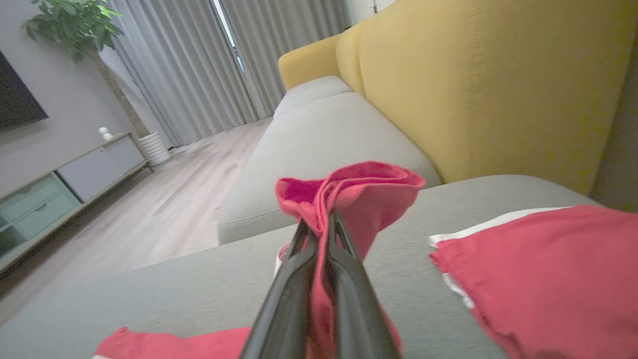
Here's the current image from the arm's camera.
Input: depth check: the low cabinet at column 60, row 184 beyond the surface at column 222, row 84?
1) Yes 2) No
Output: 2
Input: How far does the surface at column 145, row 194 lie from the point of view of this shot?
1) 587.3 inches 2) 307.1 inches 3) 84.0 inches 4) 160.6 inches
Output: 3
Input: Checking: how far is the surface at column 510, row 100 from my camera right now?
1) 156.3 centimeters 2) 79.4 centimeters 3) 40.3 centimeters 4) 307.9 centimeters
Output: 3
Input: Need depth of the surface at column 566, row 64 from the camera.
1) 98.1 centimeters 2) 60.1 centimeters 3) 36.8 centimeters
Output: 3
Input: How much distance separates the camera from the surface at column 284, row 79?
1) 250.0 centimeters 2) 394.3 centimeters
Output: 1
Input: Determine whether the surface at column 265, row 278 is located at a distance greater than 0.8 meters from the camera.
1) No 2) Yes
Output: 1
